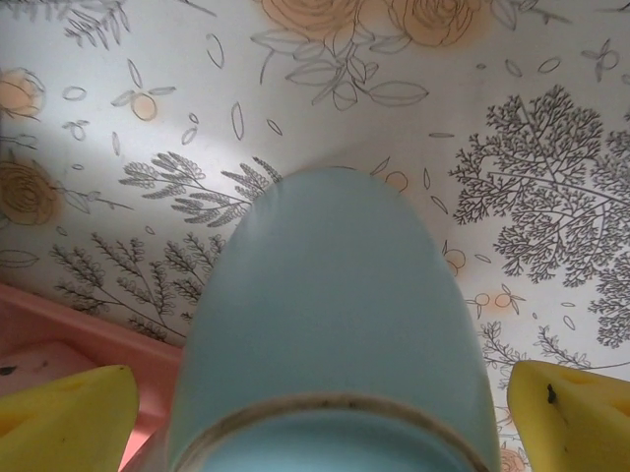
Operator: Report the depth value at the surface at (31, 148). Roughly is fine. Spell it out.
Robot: one hundred forty-eight millimetres
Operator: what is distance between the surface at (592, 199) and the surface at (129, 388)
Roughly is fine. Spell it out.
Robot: one hundred seventy-one millimetres
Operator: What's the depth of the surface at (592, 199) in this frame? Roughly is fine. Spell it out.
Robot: one hundred forty-nine millimetres
